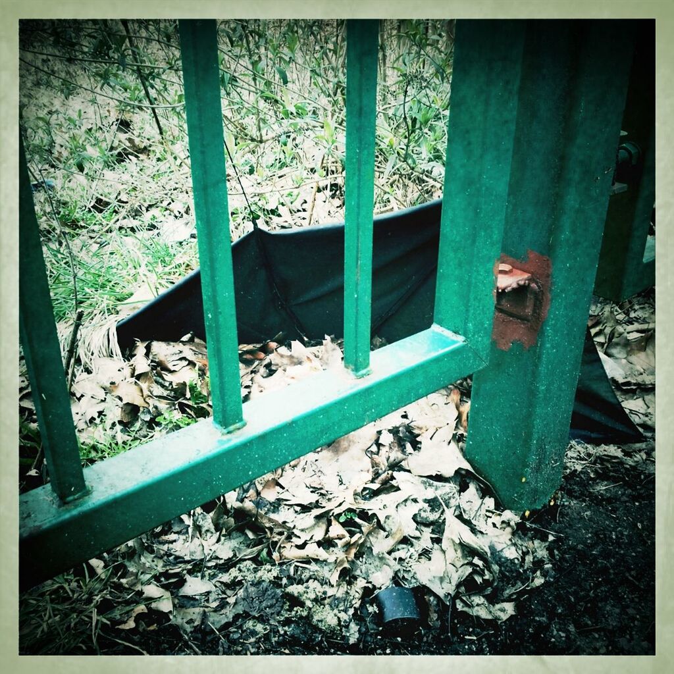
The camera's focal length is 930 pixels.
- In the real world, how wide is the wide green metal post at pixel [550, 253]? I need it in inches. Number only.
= 4
